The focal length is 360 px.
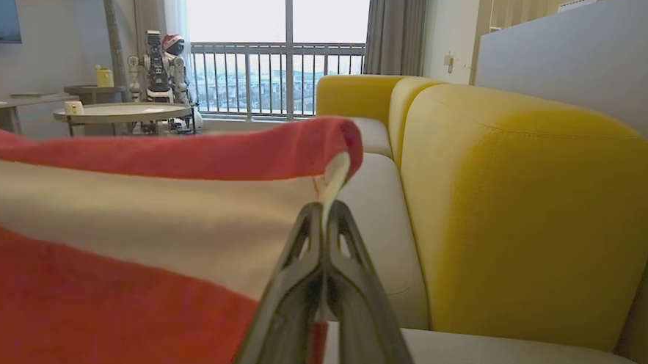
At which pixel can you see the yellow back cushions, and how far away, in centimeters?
(525, 211), 55.8 centimeters

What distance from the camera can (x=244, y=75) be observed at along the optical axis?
4.144m

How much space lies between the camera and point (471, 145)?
0.611 metres

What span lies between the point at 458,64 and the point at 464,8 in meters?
0.289

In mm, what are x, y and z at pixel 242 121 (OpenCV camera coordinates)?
(-958, -712, 4255)

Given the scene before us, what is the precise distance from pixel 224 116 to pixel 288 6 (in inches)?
56.31

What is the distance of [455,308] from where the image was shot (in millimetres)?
640

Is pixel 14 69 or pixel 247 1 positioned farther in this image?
pixel 247 1

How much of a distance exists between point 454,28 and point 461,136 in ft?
5.893

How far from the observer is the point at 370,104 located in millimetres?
2871

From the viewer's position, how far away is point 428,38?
3.140 m

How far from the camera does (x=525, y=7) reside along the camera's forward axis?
1608mm

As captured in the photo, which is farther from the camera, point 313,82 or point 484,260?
point 313,82

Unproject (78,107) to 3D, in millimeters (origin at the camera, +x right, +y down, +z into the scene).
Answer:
(-1439, -438, 2091)

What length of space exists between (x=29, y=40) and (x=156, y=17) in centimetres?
149.6

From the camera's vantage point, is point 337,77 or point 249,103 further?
point 249,103

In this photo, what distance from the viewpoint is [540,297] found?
59.0 centimetres

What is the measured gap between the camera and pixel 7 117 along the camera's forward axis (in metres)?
2.204
